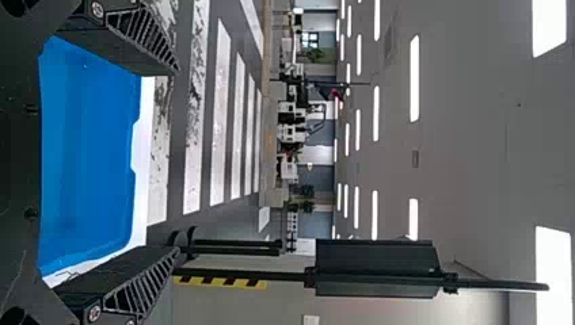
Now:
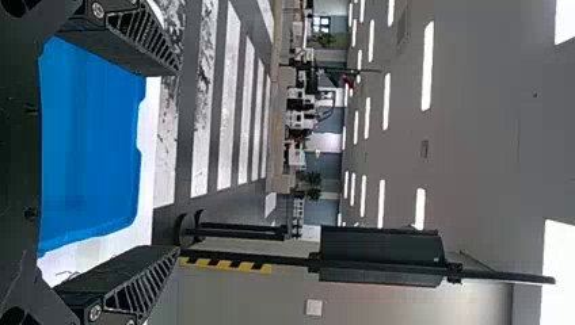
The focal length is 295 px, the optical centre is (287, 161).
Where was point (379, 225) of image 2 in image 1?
[373, 237]
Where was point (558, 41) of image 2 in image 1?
[536, 52]
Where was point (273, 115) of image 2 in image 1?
[264, 130]
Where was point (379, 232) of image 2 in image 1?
[373, 244]
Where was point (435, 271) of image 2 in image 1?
[432, 282]
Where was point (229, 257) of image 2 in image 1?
[223, 275]
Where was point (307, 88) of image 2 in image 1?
[297, 102]
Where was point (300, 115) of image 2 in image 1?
[291, 129]
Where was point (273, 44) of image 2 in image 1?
[263, 59]
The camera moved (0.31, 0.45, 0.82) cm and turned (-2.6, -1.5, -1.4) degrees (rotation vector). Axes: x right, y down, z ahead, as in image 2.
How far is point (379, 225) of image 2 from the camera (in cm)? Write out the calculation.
Same point in image 1: (373, 237)
Lens distortion: small
Without the rotation = (373, 237) rotated by (2.6, 1.5, 1.4) degrees = (379, 226)
Shift in y = 226 - 225 = 1 px, too small to triangulate
Depth by eye: about 648.7 cm
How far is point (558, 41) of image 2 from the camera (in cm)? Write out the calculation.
Same point in image 1: (536, 52)
Lens distortion: small
Without the rotation = (536, 52) rotated by (2.6, 1.5, 1.4) degrees = (557, 40)
Shift in x = 557 - 558 = -1 px, too small to triangulate
Depth by eye: about 197.9 cm
